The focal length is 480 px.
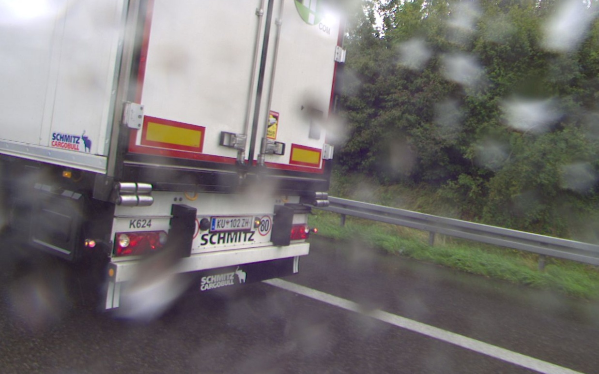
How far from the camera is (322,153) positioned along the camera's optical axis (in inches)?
202

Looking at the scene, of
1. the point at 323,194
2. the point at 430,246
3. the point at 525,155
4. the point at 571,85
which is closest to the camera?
the point at 323,194

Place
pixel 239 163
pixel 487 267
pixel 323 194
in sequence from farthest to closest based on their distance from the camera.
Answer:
pixel 487 267
pixel 323 194
pixel 239 163

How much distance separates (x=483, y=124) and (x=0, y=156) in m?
10.0

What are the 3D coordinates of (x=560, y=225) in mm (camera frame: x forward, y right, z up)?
(10989, 6239, -896)

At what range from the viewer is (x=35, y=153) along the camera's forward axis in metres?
3.78

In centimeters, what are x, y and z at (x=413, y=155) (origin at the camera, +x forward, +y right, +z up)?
(1359, 330, 89)

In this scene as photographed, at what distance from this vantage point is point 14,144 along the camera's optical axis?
13.1ft

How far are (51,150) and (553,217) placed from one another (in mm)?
11002

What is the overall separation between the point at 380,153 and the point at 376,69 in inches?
101

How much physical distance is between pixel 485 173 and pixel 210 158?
10816mm

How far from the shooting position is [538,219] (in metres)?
10.8

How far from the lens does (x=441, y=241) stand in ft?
31.8

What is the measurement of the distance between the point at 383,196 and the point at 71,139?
34.5 ft

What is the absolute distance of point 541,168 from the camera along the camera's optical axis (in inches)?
415

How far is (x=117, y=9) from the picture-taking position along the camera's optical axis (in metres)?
3.21

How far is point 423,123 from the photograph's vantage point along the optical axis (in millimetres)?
15039

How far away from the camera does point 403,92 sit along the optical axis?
44.4 ft

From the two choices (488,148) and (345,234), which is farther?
(488,148)

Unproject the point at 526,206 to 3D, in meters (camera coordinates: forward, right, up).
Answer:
(11.03, 5.44, -0.45)

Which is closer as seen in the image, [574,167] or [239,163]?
[239,163]

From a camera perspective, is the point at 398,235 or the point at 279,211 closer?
the point at 279,211

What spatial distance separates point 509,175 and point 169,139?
9.16m
